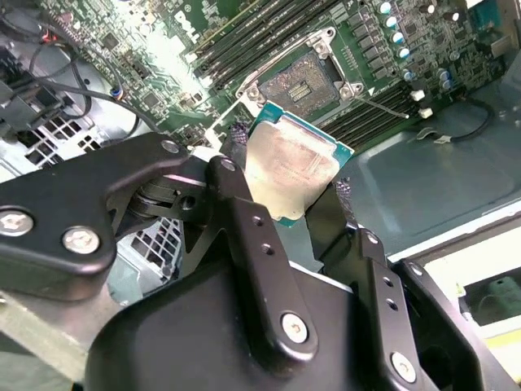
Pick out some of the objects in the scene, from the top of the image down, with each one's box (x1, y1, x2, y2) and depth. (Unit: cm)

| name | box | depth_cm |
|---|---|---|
| green motherboard | [41, 0, 504, 151] | 28.8 |
| black RAM slot | [212, 0, 338, 90] | 29.1 |
| black RAM slot | [196, 0, 289, 72] | 27.7 |
| black RAM slot | [199, 0, 314, 77] | 27.4 |
| black cable | [3, 14, 124, 91] | 27.1 |
| black cable | [10, 42, 80, 89] | 28.6 |
| metal CPU socket | [258, 51, 340, 118] | 29.6 |
| black cable | [63, 63, 93, 120] | 29.8 |
| black cable | [38, 80, 161, 138] | 31.0 |
| black cable | [450, 97, 496, 143] | 25.5 |
| black RAM slot | [344, 117, 406, 150] | 31.1 |

